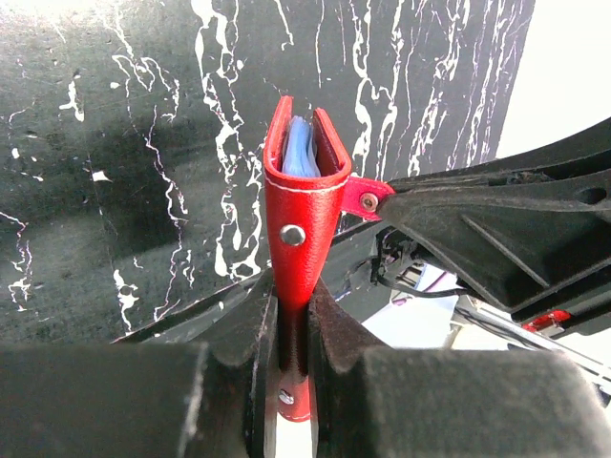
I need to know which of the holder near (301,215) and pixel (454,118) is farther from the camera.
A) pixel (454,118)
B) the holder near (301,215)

A

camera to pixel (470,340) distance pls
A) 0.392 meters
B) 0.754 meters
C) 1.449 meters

B

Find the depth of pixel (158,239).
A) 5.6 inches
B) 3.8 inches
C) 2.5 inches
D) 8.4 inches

D

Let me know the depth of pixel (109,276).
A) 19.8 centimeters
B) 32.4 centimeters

A

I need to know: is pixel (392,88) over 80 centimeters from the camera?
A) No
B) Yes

A

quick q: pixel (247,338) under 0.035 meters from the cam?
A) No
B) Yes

A

